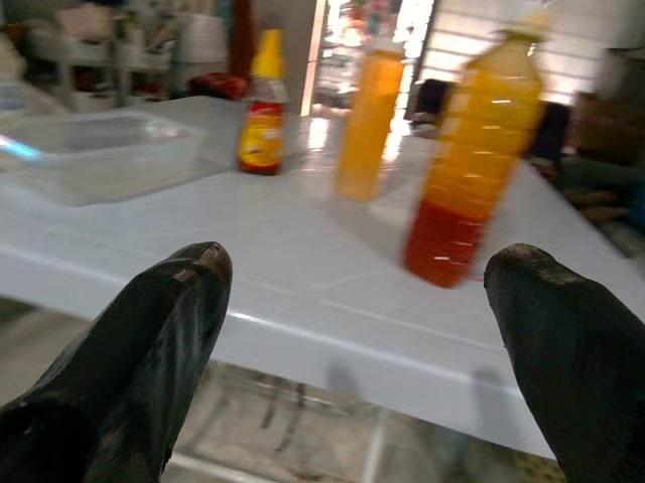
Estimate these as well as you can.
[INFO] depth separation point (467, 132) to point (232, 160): 0.248 m.
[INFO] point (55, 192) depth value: 0.342 m.
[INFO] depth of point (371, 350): 0.243 m.
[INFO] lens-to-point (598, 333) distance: 0.065 m.
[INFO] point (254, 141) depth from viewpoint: 0.478 m.
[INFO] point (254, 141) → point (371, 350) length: 0.316 m.
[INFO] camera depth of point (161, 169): 0.397 m.
